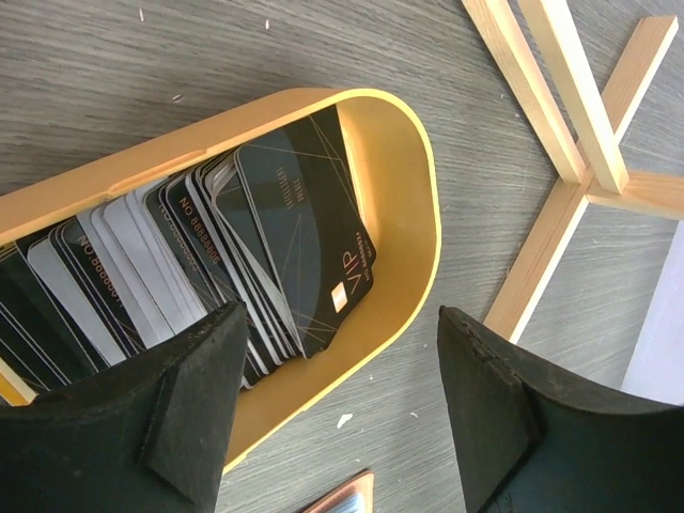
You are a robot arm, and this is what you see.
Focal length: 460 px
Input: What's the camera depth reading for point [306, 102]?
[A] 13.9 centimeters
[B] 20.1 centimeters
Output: [A]
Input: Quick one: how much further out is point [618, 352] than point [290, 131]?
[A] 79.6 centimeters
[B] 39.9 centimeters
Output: [B]
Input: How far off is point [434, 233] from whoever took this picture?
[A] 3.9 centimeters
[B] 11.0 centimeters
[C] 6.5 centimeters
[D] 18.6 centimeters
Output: [D]
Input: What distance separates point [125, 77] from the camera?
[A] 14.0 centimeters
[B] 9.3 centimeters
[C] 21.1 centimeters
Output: [A]
